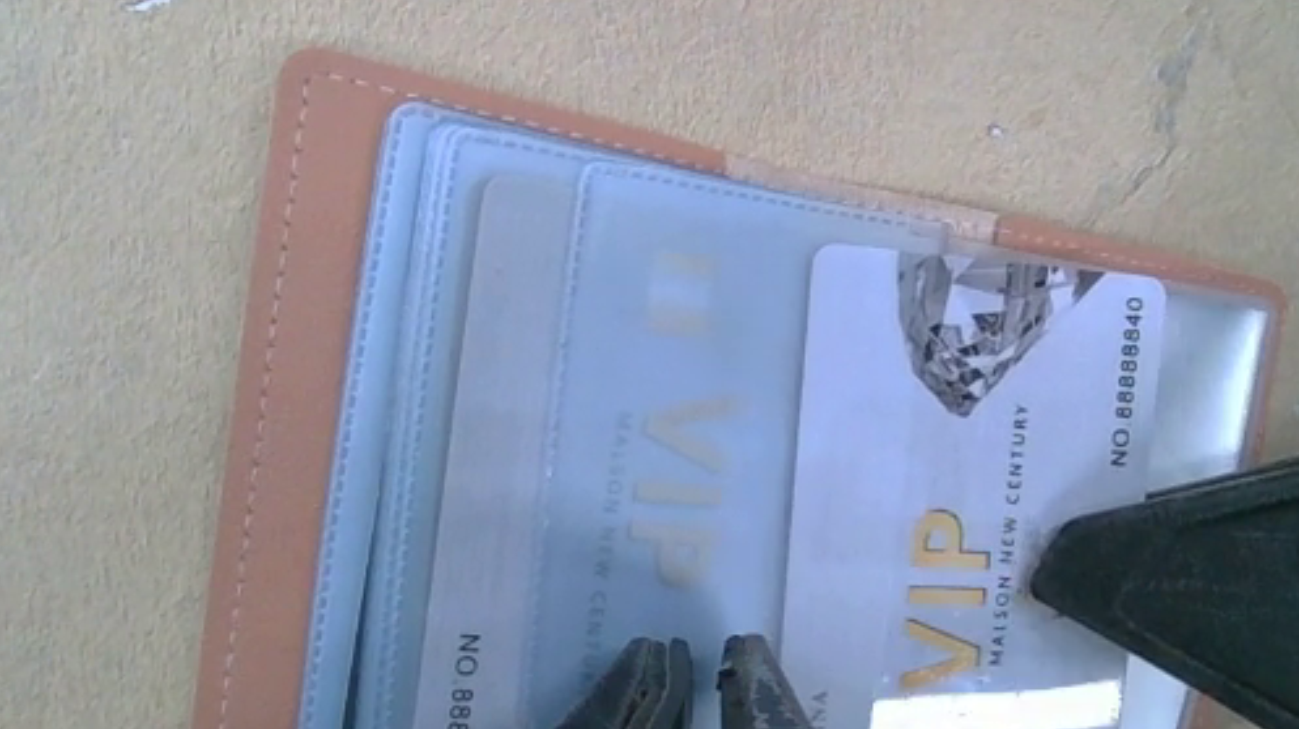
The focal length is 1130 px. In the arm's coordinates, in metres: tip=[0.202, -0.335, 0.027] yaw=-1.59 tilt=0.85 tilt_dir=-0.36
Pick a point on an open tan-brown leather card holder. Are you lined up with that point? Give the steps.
Open tan-brown leather card holder: pixel (252, 489)
Spot straight below the gripper: (664, 639)
Error right in the picture ≈ -0.054 m
Error up in the picture ≈ 0.023 m
Picture right, in the arm's axes = (cos(yaw), sin(yaw)) = (cos(-1.59), sin(-1.59)) = (-0.019, -1.000)
Picture up, in the arm's axes = (-sin(yaw), cos(yaw)) = (1.000, -0.019)
Move = error right · picture right + error up · picture up = -0.054 · (-0.019, -1.000) + 0.023 · (1.000, -0.019) = (0.024, 0.054) m
Goal = tip + move = (0.202, -0.335) + (0.024, 0.054) = (0.226, -0.281) m
Distance to move = √(0.024² + 0.054²) = 0.059 m
Lined up (within 0.02 m)? 0.059 ≥ 0.02, so no
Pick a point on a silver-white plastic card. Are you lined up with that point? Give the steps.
Silver-white plastic card: pixel (944, 505)
Spot straight below the gripper: (664, 639)
Error right in the picture ≈ 0.041 m
Error up in the picture ≈ 0.019 m
Picture right, in the arm's axes = (cos(yaw), sin(yaw)) = (cos(-1.59), sin(-1.59)) = (-0.019, -1.000)
Picture up, in the arm's axes = (-sin(yaw), cos(yaw)) = (1.000, -0.019)
Move = error right · picture right + error up · picture up = 0.041 · (-0.019, -1.000) + 0.019 · (1.000, -0.019) = (0.018, -0.041) m
Goal = tip + move = (0.202, -0.335) + (0.018, -0.041) = (0.220, -0.376) m
Distance to move = √(0.018² + (-0.041)²) = 0.045 m
Lined up (within 0.02 m)? 0.045 ≥ 0.02, so no
